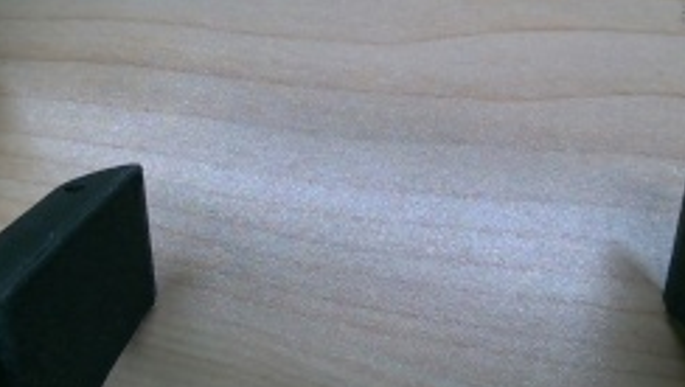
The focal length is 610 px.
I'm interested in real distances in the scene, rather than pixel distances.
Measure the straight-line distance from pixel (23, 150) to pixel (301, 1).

Estimated: 0.033 metres.

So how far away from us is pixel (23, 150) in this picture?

The camera is 0.061 metres from pixel (23, 150).

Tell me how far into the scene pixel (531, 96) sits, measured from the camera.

0.060 metres or so.

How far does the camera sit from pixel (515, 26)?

Maybe 0.063 metres.

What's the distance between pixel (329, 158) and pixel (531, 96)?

~0.021 metres

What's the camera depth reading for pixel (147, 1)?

Its depth is about 0.068 metres.

